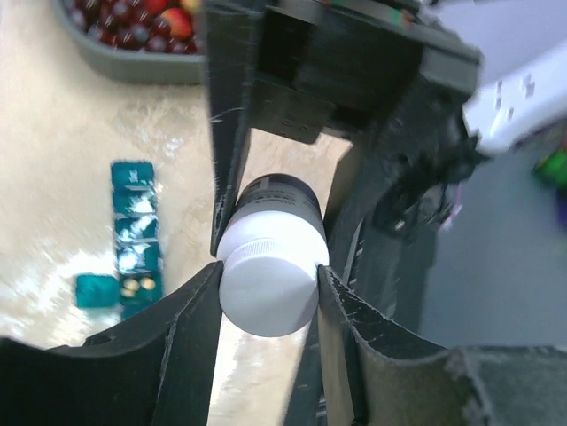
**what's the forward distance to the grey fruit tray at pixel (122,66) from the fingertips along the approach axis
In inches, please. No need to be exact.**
11 in

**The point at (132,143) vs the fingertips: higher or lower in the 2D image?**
higher

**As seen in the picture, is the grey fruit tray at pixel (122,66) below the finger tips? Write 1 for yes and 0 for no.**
0

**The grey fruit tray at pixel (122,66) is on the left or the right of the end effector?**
left

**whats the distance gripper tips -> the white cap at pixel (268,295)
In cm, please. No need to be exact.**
2 cm

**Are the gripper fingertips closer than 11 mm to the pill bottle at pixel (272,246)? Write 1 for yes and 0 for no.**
0

